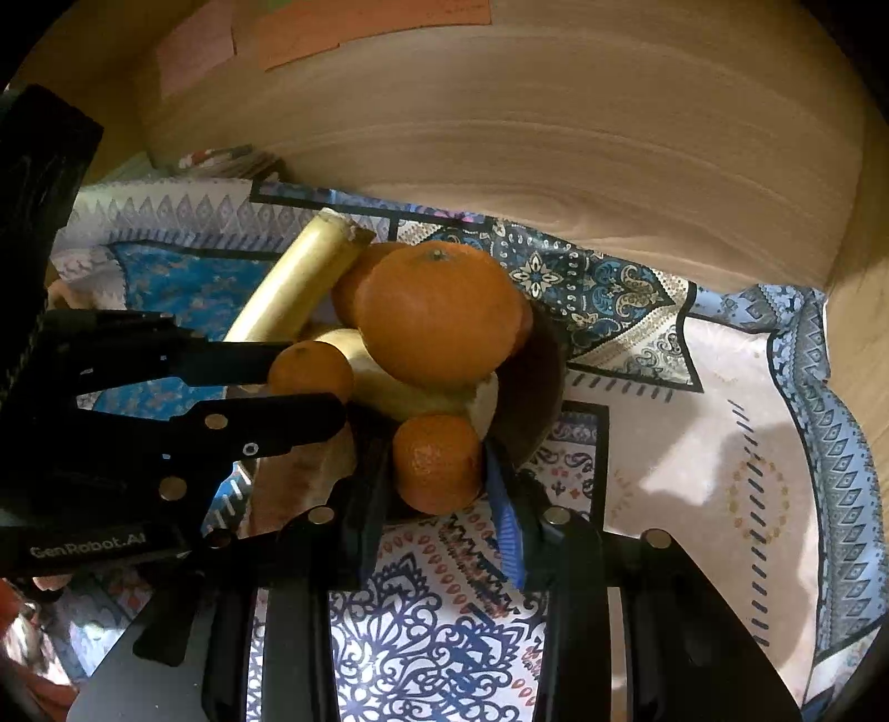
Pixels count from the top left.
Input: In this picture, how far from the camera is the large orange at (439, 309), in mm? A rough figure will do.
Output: 110
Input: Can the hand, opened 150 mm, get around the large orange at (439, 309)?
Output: yes
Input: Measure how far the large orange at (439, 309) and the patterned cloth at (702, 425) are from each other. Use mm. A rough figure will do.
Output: 169
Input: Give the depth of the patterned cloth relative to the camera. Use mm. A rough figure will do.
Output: 154
